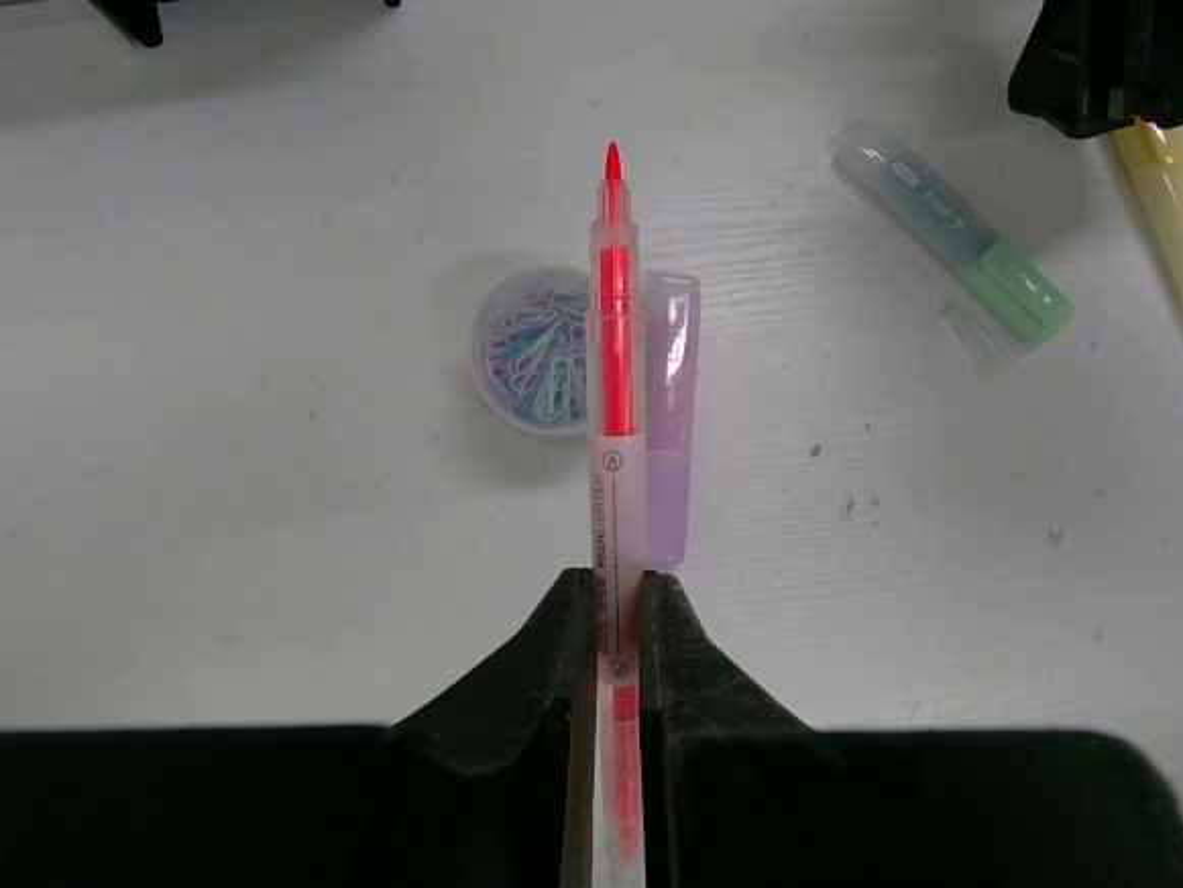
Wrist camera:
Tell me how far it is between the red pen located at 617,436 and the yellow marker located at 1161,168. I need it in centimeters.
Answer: About 31.9 centimeters
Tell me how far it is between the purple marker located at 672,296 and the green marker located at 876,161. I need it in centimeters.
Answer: About 10.4 centimeters
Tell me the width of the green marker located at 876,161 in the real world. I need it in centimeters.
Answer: About 2.4 centimeters
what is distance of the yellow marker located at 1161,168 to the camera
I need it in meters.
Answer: About 0.328 meters
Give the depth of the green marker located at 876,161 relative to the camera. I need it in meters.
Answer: About 0.332 meters
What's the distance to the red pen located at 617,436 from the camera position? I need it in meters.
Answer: About 0.132 meters
